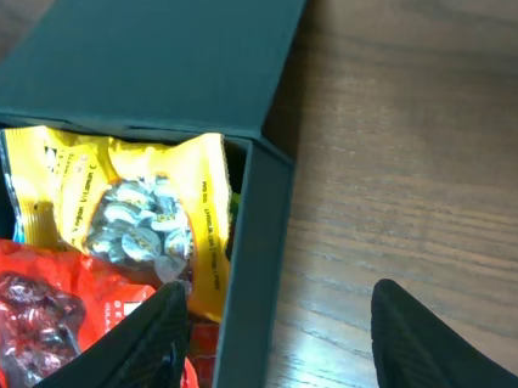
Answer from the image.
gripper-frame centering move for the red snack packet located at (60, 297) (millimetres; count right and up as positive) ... (-121, -87)
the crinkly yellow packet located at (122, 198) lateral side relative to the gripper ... left
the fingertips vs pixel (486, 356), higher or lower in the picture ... higher
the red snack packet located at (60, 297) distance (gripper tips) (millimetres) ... 178
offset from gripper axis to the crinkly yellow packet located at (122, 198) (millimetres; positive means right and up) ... (-90, -43)
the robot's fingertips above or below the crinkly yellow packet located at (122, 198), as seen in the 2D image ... below
